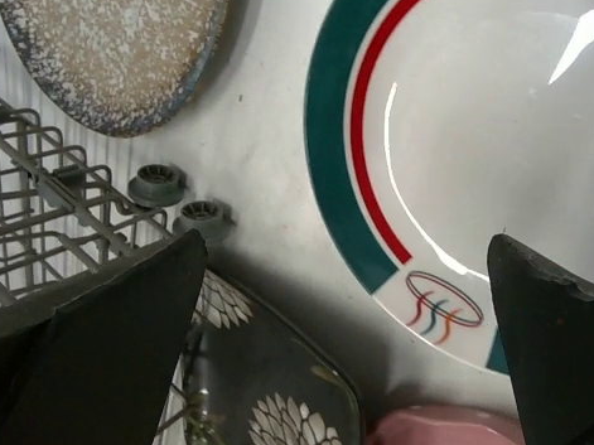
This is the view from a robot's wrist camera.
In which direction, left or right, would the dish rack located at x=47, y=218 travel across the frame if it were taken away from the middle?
Left.
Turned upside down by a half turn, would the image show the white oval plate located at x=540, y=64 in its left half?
Yes.
